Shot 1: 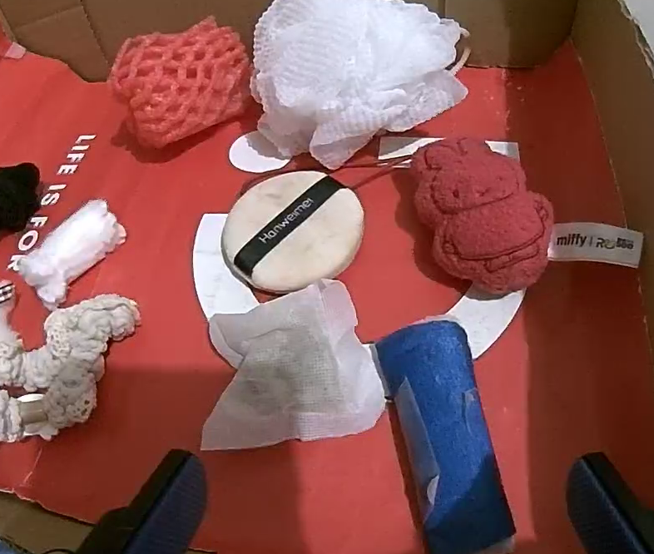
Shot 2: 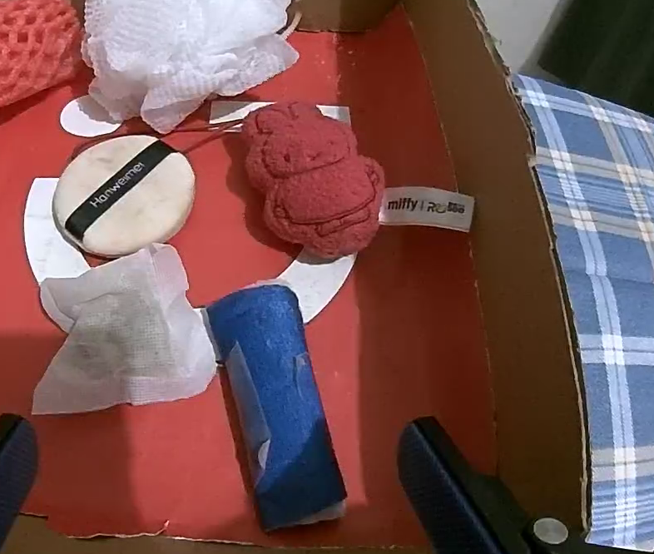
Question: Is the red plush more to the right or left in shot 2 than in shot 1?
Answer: left

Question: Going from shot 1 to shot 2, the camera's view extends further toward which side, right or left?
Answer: right

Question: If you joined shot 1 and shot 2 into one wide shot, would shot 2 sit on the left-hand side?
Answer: no

